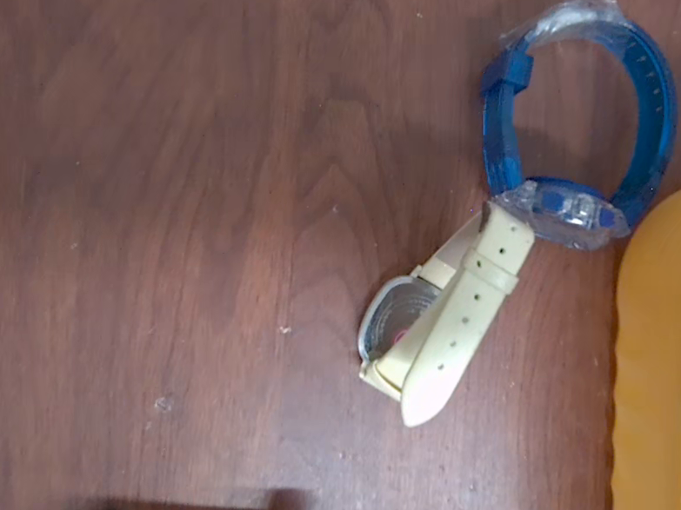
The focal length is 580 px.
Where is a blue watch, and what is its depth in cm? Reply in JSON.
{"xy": [567, 210], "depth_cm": 18.4}
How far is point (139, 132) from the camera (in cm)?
19.2
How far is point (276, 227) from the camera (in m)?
0.20
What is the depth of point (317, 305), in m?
0.20
